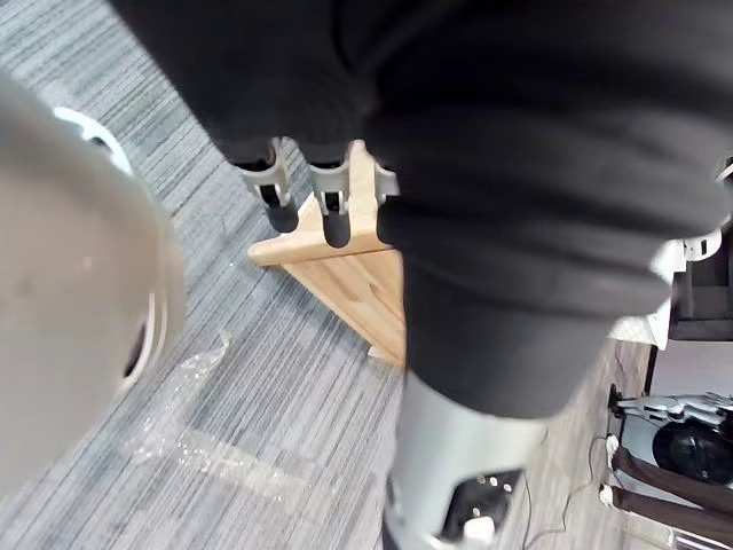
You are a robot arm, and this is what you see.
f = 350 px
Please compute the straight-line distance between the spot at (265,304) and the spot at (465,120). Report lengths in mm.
631 millimetres
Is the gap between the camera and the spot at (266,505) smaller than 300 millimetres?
no
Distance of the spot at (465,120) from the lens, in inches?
2 inches
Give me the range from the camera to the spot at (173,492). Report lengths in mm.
548 millimetres
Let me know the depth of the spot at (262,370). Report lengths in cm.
64 centimetres
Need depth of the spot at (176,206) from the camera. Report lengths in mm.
530 millimetres
